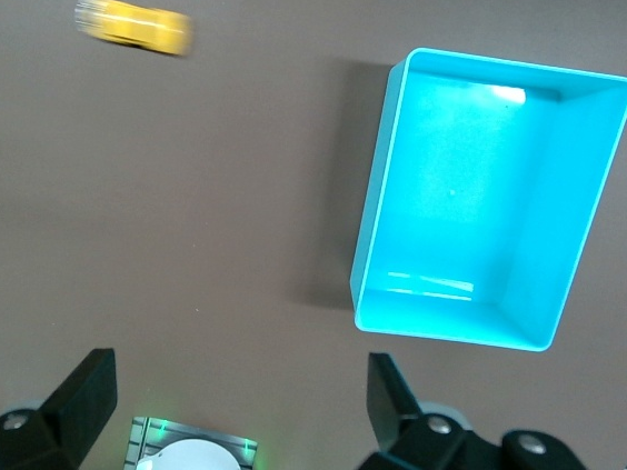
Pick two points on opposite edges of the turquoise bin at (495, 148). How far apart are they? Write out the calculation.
Real span ~ 31.6 cm
Edges: (460, 341), (514, 61)
Span in the image = sqrt((514 - 460)**2 + (341 - 61)**2) = 285 px
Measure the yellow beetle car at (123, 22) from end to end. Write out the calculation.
Real span ~ 14.1 cm
Edges: (75, 13), (190, 36)
Span in the image = sqrt((190 - 75)**2 + (36 - 13)**2) = 117 px
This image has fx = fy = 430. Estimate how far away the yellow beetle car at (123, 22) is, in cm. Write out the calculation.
Depth = focal length * real span / span in the image = 430 * 14.1 / 117 = 51.8 cm
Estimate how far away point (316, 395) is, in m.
0.642
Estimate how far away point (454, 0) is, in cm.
51.2
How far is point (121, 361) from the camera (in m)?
0.632
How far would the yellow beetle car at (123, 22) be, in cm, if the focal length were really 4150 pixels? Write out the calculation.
Depth = focal length * real span / span in the image = 4150 * 14.1 / 117 = 500.1 cm
